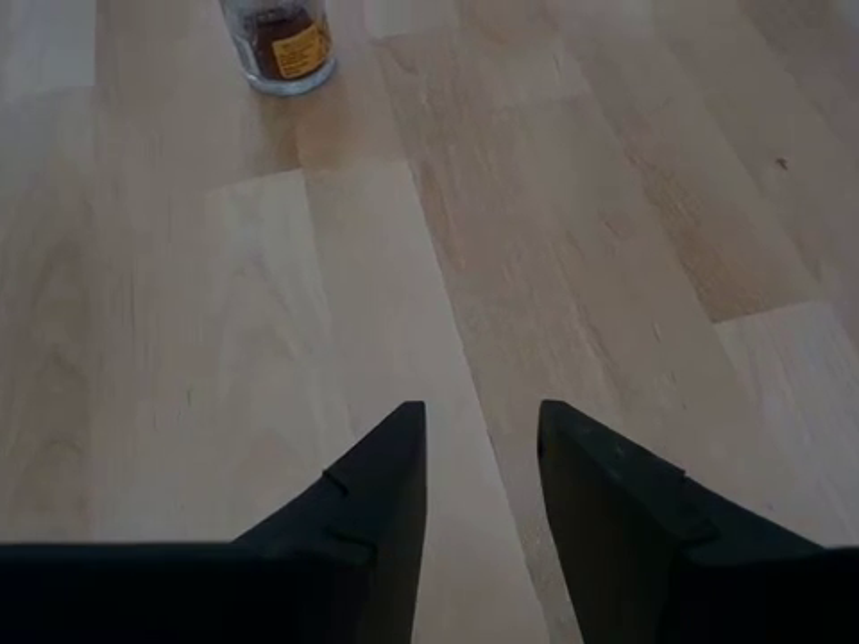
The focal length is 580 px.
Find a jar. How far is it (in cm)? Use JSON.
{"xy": [281, 34], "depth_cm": 23.1}
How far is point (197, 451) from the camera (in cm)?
18.8
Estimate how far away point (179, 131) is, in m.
0.250
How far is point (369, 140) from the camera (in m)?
0.244
